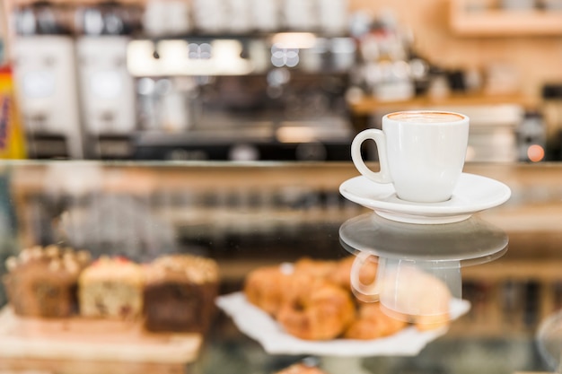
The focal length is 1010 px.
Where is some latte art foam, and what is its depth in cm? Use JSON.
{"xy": [425, 117], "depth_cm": 84.6}
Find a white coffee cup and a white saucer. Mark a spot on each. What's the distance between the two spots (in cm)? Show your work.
White coffee cup: pixel (417, 153), depth ≈ 81.2 cm
White saucer: pixel (427, 213), depth ≈ 79.5 cm
Offset across the image ≈ 4.7 cm
Depth offset = 81.2 − 79.5 = 1.7 cm
Straight-line distance = √(offset across the image² + depth offset²) = √(4.7² + 1.7²) = 5.0 cm
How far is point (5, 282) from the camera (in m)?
0.770
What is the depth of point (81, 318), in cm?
75.7
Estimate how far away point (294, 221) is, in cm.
87.3
